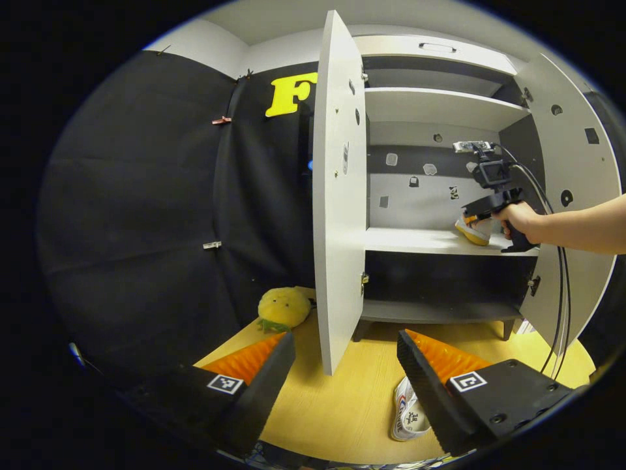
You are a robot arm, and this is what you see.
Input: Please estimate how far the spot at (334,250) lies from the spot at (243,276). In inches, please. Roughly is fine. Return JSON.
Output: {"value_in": 35}
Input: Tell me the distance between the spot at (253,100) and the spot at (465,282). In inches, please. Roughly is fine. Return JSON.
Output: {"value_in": 52}
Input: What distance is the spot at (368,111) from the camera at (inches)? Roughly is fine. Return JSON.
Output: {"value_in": 21}
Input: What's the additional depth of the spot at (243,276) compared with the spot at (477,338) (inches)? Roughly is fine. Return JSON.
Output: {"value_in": 24}
